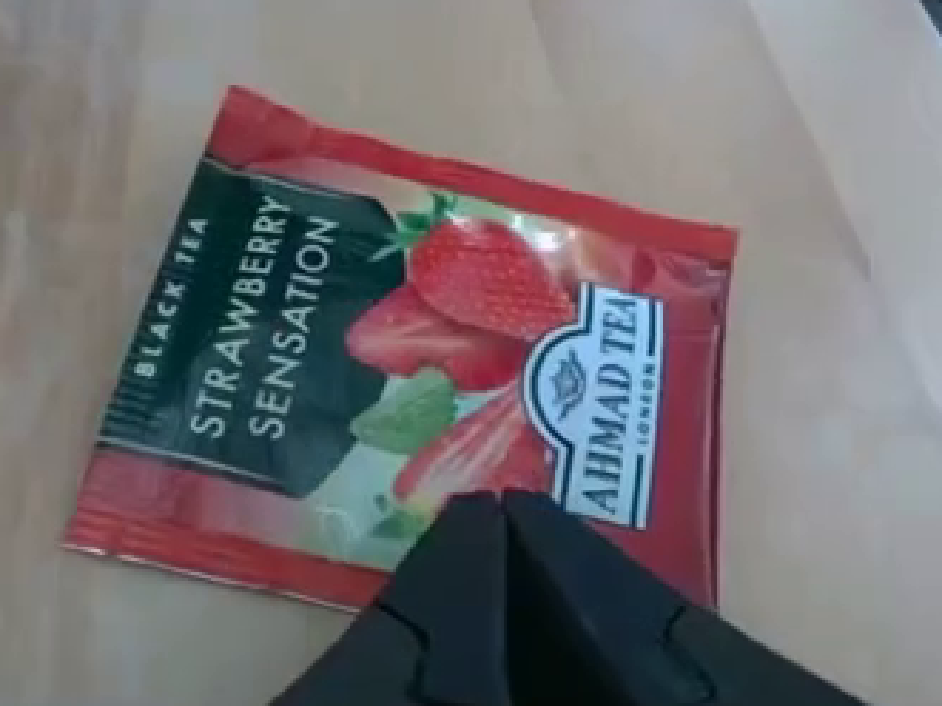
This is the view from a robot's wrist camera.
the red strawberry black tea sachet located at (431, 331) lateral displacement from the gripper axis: left by 0.6cm
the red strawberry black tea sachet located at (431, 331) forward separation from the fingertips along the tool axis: 3.1cm
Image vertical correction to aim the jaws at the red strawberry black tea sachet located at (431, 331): up
